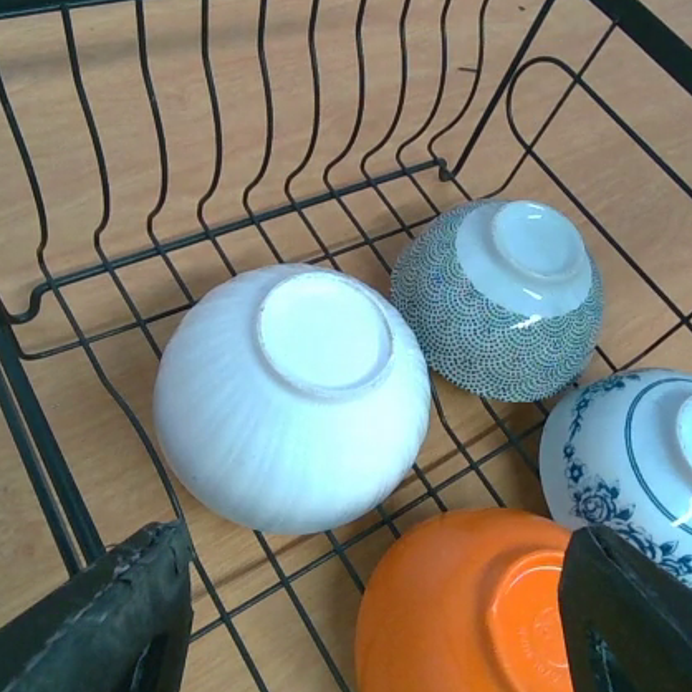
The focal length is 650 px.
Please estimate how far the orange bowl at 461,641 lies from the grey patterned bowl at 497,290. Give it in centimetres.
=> 15.1 centimetres.
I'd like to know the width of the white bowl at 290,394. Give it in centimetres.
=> 11.0 centimetres.
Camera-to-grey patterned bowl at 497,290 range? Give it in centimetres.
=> 29.9 centimetres.
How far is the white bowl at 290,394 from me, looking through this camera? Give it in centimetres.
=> 23.3 centimetres.
